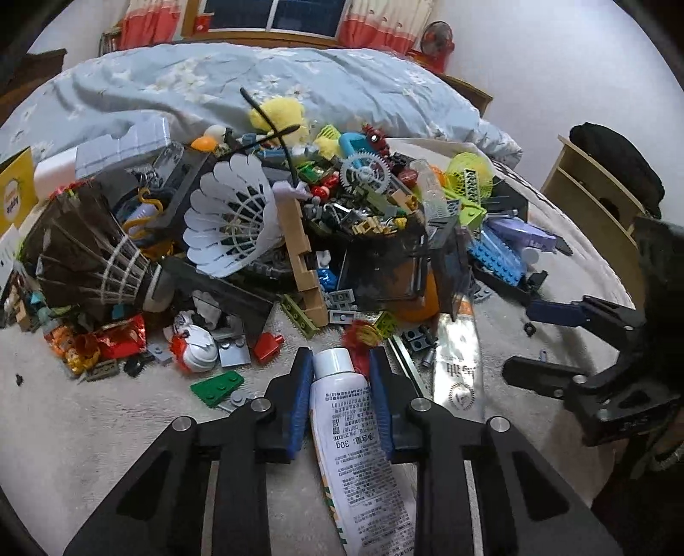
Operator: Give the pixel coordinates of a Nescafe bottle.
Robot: I can't see the Nescafe bottle here.
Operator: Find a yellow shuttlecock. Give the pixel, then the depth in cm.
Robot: I don't see any yellow shuttlecock in this image.
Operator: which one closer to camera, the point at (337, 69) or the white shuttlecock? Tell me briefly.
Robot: I'd say the white shuttlecock.
